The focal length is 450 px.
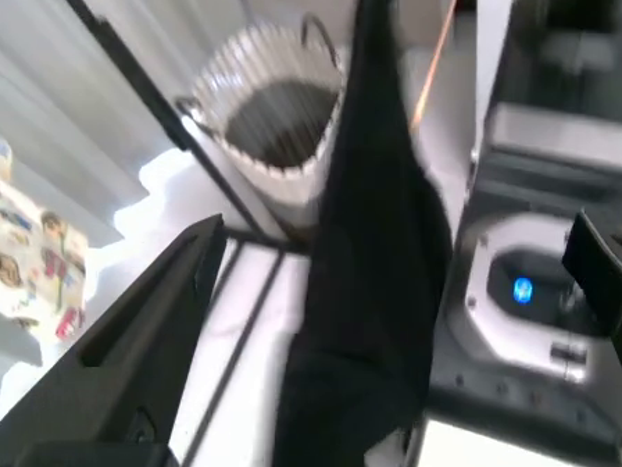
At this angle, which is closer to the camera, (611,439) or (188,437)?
(611,439)

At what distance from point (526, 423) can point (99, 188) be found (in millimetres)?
1514

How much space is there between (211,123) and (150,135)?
63.7 cm

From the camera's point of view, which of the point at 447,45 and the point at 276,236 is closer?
the point at 276,236

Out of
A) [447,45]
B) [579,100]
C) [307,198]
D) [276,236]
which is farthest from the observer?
[447,45]

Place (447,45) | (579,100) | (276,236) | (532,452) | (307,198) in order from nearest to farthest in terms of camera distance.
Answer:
1. (532,452)
2. (579,100)
3. (307,198)
4. (276,236)
5. (447,45)

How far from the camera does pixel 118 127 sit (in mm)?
1566

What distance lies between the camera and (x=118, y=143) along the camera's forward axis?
157.5 centimetres

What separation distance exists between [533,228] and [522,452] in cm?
18.7

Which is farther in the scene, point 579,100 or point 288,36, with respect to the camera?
point 288,36

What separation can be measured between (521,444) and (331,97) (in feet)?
3.324

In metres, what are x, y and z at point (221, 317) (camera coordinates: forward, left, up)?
(1.244, 0.238, -0.229)

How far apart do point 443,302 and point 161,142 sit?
59.44 inches

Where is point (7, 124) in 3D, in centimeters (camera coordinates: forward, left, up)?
(127.6, 79.7, 28.8)

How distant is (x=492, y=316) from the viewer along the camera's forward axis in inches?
13.54

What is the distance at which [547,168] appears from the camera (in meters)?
0.399

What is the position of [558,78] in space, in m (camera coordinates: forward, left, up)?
(0.438, -0.255, 0.160)

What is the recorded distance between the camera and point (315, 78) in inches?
44.82

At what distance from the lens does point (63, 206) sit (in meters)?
1.438

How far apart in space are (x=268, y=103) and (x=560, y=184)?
101.1 centimetres

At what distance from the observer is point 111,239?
150.8 cm

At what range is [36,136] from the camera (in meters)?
1.341

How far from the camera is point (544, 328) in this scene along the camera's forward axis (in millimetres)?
333
